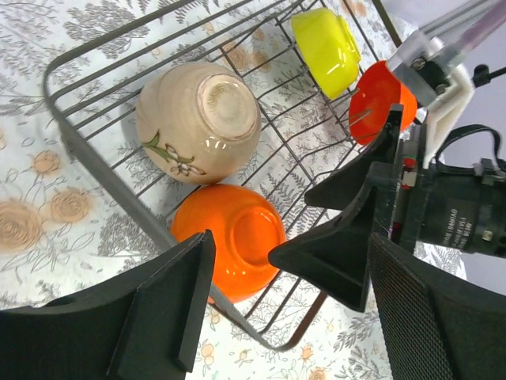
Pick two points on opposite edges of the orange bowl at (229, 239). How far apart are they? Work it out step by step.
Physical size ≈ 10.8 cm
Edge pixels: (196, 191), (273, 278)
Size in the image = √((273 - 196)² + (278 - 191)²) = 116 px
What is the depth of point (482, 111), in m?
0.725
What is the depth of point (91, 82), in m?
0.305
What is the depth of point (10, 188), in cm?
25.7
